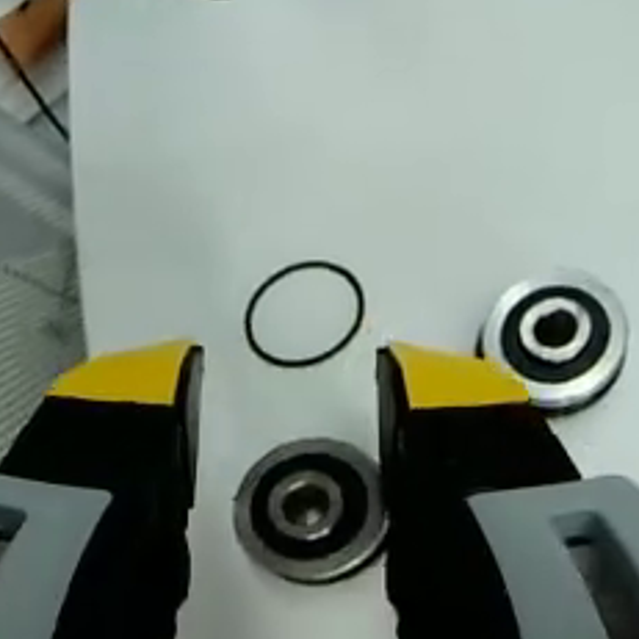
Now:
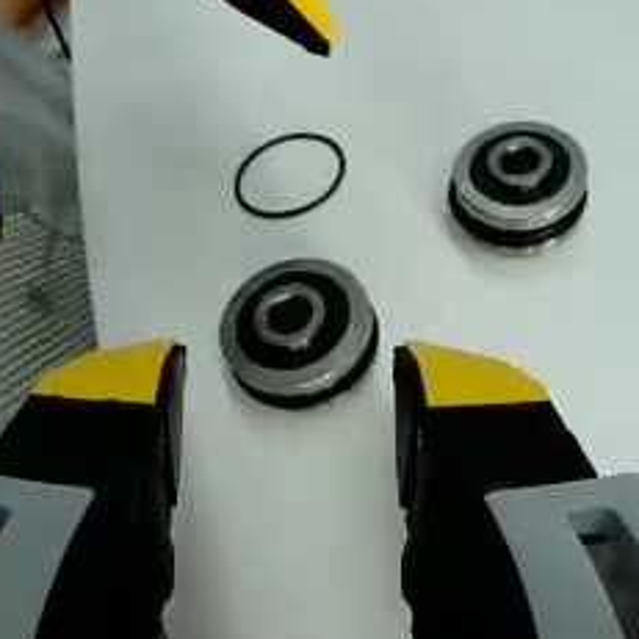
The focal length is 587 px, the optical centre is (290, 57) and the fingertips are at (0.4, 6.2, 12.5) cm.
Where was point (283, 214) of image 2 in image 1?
[298, 363]
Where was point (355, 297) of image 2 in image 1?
[371, 481]
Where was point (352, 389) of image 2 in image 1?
[373, 564]
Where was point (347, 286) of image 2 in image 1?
[363, 471]
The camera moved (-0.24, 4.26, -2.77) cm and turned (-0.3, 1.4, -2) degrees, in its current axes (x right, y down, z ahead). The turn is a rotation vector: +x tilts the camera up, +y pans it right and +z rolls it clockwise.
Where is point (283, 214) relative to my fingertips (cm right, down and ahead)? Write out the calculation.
In image 1: (298, 363)
Lens distortion: too large to triangulate
Depth ≈ 20.0 cm
Right of the camera ≈ -0.3 cm
Down from the camera ≈ 5.5 cm
From the fingertips = (right, down, depth) − fingertips = (-0.3, 5.5, 20.0) − (0.4, 6.2, 12.5) = (-0.7, -0.7, 7.5) cm
Between the fingers? no
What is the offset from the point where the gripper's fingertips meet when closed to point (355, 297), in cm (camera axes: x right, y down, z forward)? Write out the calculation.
In image 1: (371, 481)
Lens distortion: too large to triangulate
Depth ≈ 14.4 cm
Right of the camera ≈ 1.7 cm
Down from the camera ≈ 6.3 cm
From the fingertips = (right, down, depth) − fingertips = (1.7, 6.3, 14.4) − (0.4, 6.2, 12.5) = (1.3, 0.1, 1.9) cm
Between the fingers? no
